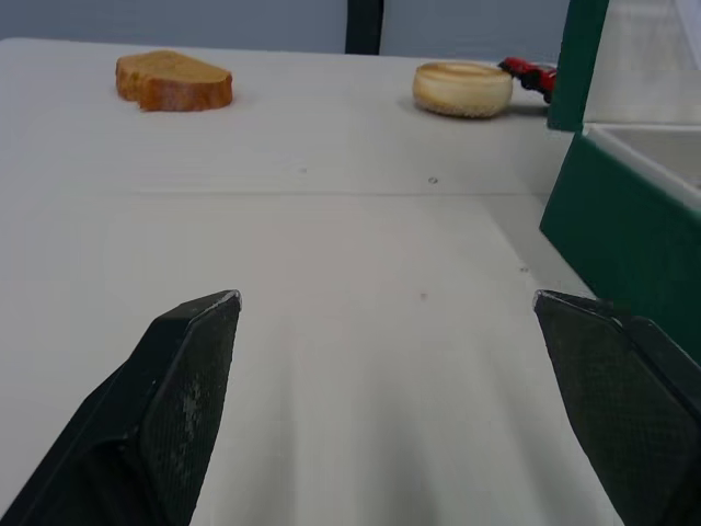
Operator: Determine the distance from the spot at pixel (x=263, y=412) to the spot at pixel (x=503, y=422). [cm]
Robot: 8.1 cm.
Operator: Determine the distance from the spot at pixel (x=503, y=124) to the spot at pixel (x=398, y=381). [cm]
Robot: 31.6 cm.
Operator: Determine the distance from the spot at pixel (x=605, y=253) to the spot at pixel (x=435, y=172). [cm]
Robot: 13.1 cm.
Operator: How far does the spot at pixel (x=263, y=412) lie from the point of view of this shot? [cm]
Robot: 14.3 cm.
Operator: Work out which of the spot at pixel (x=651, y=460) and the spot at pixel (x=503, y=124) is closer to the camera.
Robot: The spot at pixel (x=651, y=460).
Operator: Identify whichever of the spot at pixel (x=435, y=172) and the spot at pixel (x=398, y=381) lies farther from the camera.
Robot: The spot at pixel (x=435, y=172).
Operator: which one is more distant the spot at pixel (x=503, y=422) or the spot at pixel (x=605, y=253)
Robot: The spot at pixel (x=605, y=253).
